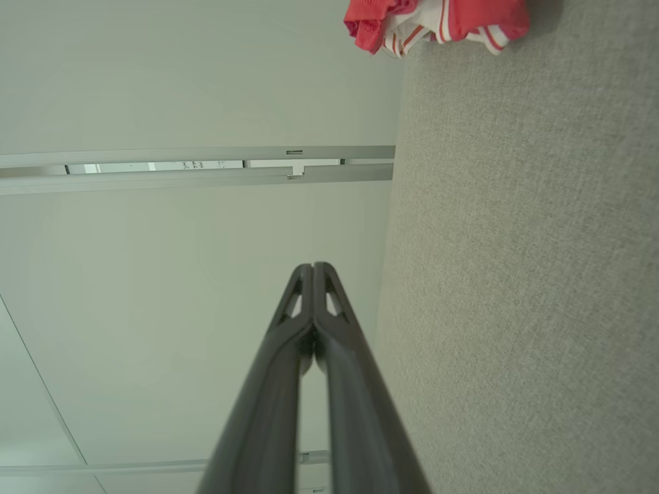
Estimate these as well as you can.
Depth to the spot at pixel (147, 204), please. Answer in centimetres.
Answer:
The spot at pixel (147, 204) sits about 71.2 cm away.
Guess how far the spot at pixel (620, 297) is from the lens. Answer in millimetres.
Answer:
Around 142 mm.
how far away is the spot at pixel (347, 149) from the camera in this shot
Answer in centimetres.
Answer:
74.2 cm or so.
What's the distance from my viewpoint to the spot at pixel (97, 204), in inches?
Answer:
It's 27.4 in away.
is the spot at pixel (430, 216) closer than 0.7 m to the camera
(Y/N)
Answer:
Y
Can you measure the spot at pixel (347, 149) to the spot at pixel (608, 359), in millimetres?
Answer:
Close to 654 mm.
